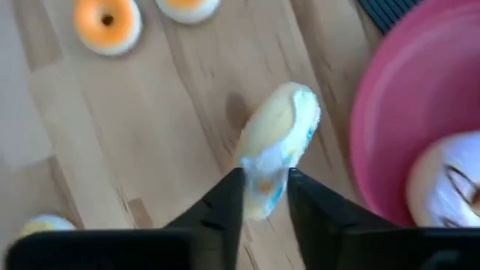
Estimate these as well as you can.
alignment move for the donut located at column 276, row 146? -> Right 3 mm, up 16 mm
